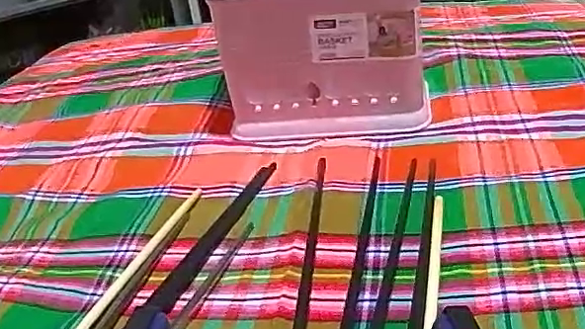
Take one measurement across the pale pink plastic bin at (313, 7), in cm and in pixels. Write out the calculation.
True span ≈ 13.9 cm
Edges: (216, 36), (419, 22)
Span in pixels = √((419 - 216)² + (36 - 22)²) = 203 px
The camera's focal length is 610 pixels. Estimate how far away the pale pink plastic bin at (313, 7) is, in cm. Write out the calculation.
Distance = focal length × true span / span in pixels = 610 × 13.9 / 203 = 41.8 cm
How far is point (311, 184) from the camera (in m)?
0.37
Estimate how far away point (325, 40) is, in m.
0.40
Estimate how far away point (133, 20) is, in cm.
151.2
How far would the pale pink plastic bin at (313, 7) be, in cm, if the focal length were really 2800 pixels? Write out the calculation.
Distance = focal length × true span / span in pixels = 2800 × 13.9 / 203 = 191.7 cm
